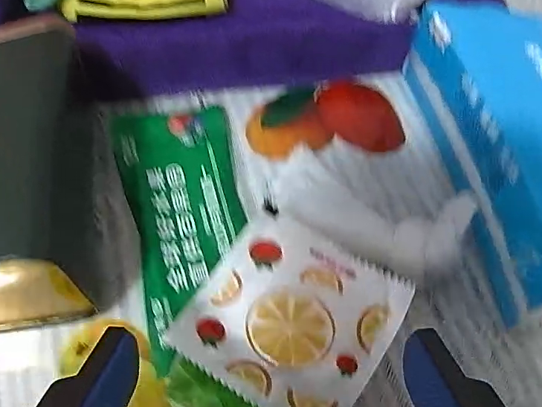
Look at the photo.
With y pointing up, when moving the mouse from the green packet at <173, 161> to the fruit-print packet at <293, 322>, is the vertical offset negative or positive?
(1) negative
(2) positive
1
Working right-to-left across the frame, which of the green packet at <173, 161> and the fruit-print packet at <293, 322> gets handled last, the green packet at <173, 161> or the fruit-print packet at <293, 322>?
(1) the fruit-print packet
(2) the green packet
2
